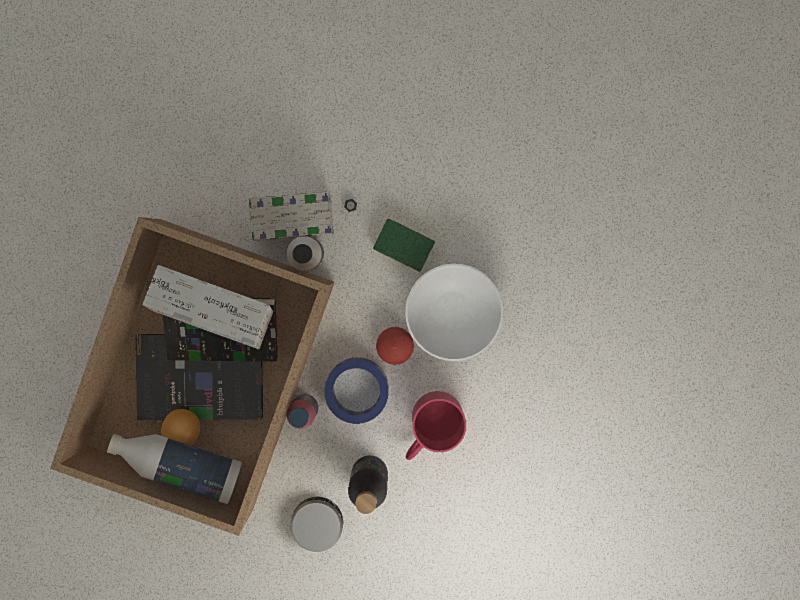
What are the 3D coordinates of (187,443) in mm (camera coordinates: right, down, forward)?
(-334, 226, 1910)

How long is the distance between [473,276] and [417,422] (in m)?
0.257

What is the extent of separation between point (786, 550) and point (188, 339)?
1.033 metres

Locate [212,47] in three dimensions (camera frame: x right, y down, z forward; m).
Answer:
(-0.302, -0.407, 1.956)

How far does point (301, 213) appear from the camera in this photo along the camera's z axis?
188.8cm

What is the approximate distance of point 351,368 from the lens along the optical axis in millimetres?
1932

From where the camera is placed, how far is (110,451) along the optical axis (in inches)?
73.30

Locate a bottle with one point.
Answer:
[368,483]

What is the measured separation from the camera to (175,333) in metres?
1.905

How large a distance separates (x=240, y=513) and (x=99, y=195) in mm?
568

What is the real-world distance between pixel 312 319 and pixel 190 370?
269 millimetres

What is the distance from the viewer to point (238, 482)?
198.6cm

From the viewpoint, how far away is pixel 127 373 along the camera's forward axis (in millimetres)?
1978

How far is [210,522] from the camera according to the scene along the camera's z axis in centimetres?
182.1

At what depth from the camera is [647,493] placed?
78.37 inches
